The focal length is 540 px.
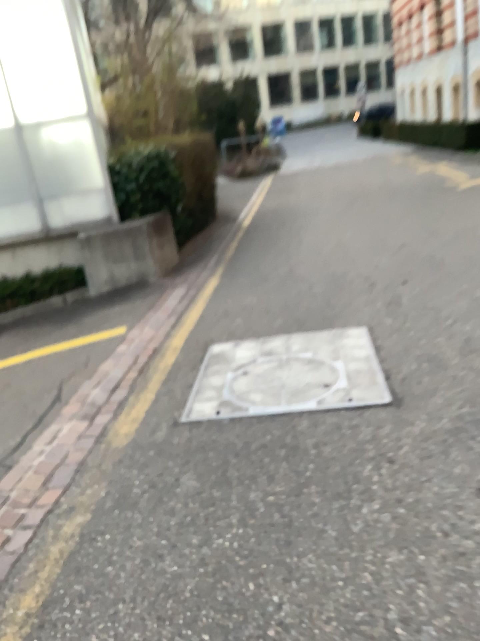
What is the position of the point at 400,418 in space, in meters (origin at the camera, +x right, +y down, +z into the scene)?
(0.75, 0.49, 2.52)

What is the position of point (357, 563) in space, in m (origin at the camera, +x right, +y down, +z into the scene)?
(0.38, 0.81, 1.75)

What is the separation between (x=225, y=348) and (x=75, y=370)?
1043 millimetres

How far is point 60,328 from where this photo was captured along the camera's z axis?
16.0ft

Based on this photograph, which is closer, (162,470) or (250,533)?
(250,533)

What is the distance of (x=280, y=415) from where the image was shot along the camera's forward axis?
8.91ft

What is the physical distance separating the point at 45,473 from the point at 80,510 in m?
0.39

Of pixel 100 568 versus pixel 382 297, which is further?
pixel 382 297

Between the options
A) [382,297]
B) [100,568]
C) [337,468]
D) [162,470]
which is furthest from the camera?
[382,297]

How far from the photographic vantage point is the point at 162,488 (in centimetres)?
230

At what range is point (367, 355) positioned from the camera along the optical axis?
3203 millimetres

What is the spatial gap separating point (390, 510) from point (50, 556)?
1275 mm

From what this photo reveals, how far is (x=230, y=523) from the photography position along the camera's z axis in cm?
203

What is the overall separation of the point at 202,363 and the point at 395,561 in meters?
1.96

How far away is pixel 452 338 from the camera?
3.25 meters

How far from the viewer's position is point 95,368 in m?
3.66

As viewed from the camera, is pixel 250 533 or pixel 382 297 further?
pixel 382 297

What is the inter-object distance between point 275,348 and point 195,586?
1.92m

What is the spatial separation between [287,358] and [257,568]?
1.67 m

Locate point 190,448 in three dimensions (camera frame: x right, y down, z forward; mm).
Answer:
(-232, 640, 2568)

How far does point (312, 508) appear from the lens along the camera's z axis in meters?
2.03

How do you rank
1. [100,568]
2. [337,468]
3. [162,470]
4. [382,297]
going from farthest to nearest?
[382,297]
[162,470]
[337,468]
[100,568]

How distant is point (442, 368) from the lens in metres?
2.91
